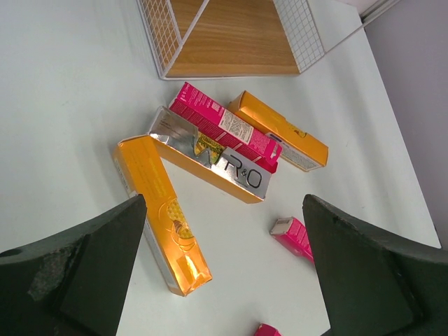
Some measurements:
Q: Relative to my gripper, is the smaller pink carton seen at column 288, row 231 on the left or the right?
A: Right
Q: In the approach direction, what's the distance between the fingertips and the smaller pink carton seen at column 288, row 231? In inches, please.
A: About 4.2 in
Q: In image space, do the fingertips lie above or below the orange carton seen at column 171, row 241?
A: Above
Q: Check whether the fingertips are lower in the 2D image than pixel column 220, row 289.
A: No
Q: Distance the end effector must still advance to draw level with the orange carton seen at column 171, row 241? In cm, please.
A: About 5.1 cm
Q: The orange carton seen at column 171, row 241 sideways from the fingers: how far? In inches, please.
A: 2.3 in to the left
